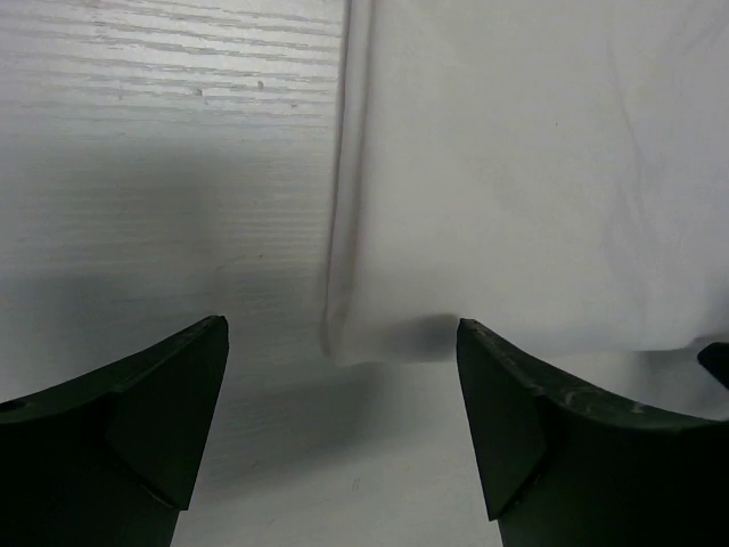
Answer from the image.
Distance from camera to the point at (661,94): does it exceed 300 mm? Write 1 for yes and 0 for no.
0
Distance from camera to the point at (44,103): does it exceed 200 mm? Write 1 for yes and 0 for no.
0
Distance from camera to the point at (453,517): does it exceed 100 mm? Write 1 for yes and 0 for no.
1
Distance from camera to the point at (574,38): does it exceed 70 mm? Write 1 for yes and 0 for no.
1
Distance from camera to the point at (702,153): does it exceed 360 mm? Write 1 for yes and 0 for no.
0
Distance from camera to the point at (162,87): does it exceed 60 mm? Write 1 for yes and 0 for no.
1
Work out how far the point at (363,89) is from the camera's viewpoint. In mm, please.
Approx. 148 mm
